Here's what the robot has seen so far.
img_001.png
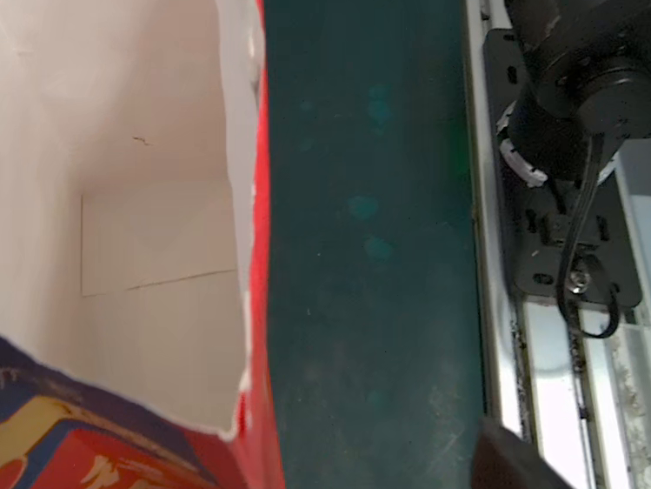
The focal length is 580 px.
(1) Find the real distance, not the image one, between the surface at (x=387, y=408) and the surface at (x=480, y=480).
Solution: Roughly 9.6 in
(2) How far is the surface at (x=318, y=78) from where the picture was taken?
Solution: Roughly 17.3 in
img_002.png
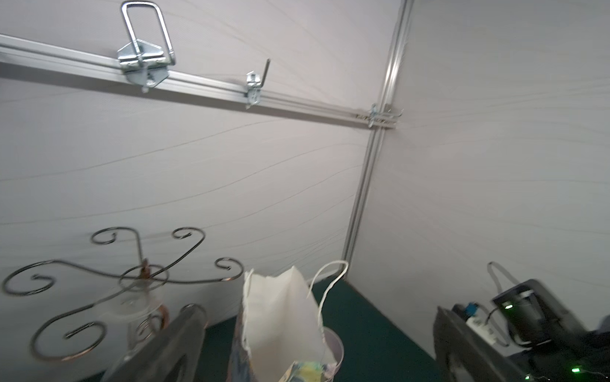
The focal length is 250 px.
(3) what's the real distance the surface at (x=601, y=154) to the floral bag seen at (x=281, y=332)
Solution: Roughly 28.3 in
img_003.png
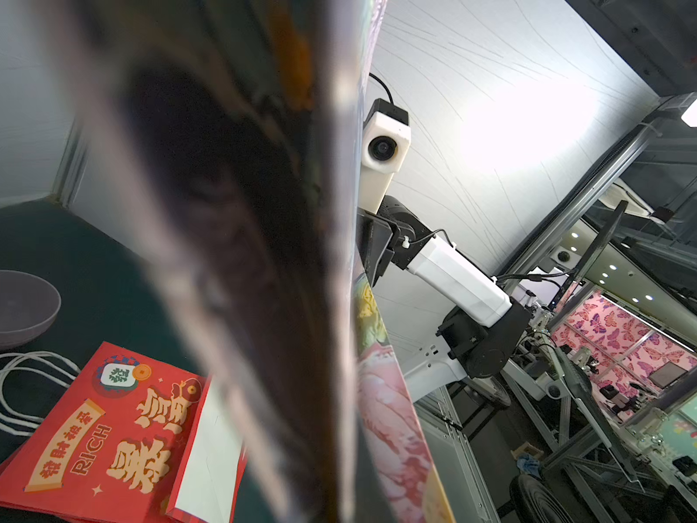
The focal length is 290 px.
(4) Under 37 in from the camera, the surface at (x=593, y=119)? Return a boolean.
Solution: True
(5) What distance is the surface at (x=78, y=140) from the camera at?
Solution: Roughly 25.2 in
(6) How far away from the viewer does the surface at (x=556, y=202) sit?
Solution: Roughly 28.2 in
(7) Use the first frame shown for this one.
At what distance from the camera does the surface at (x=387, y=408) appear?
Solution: Roughly 13.8 in
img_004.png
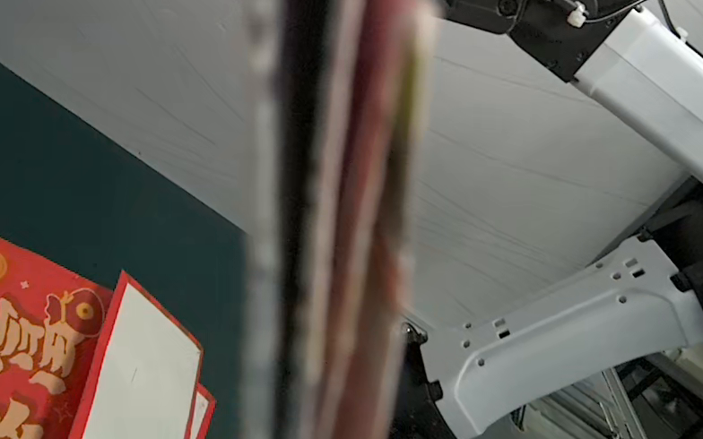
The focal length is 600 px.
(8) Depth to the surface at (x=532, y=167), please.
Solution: Roughly 30.2 in
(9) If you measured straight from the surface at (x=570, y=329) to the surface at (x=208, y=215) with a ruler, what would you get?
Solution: Roughly 16.5 in
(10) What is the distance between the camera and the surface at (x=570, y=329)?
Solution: Roughly 19.3 in
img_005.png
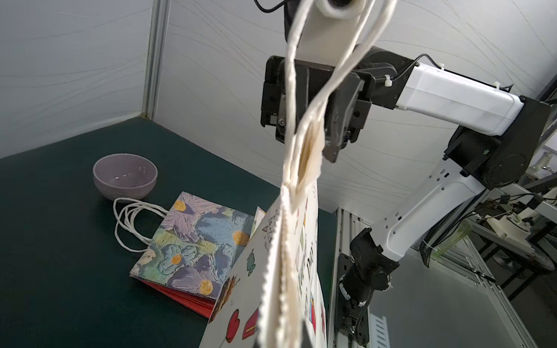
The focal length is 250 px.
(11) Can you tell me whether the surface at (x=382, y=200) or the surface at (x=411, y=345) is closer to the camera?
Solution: The surface at (x=411, y=345)
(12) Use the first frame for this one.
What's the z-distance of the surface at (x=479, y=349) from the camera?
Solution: Roughly 14.5 in
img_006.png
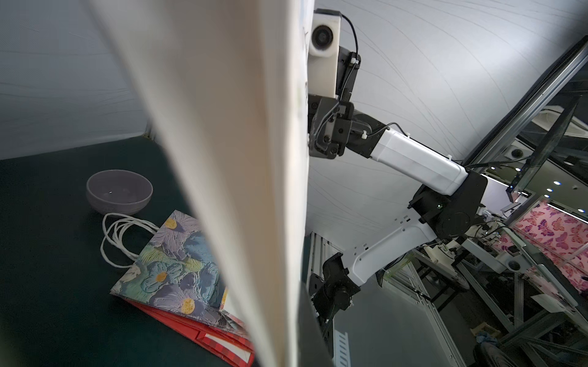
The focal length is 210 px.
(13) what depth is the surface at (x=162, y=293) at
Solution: Roughly 14.0 in
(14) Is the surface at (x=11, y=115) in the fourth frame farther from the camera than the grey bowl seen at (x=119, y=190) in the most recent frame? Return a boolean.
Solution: True
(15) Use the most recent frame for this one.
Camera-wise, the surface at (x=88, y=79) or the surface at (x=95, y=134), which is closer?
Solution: The surface at (x=88, y=79)
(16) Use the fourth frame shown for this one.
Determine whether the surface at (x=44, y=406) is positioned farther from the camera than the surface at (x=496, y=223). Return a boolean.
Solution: False
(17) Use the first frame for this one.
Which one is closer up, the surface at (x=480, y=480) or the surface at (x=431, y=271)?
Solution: The surface at (x=480, y=480)
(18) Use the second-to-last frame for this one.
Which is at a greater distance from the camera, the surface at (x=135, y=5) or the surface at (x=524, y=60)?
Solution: The surface at (x=135, y=5)
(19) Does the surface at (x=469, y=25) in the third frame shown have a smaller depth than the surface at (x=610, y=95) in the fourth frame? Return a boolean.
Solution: False
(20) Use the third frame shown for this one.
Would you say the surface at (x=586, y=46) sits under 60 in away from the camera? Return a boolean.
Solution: True
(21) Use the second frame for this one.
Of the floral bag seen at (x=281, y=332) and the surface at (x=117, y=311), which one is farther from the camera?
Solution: The floral bag seen at (x=281, y=332)
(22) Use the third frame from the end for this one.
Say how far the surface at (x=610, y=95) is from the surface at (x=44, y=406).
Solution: Roughly 16.5 in
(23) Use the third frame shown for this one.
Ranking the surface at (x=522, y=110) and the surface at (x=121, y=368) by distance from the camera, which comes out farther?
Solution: The surface at (x=522, y=110)
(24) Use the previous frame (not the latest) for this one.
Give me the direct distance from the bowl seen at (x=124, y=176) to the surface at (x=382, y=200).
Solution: Roughly 28.2 in
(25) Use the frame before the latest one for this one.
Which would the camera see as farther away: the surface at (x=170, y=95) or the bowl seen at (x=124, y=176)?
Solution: The surface at (x=170, y=95)
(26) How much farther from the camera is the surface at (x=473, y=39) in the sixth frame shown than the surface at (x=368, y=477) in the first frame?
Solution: 9.1 in
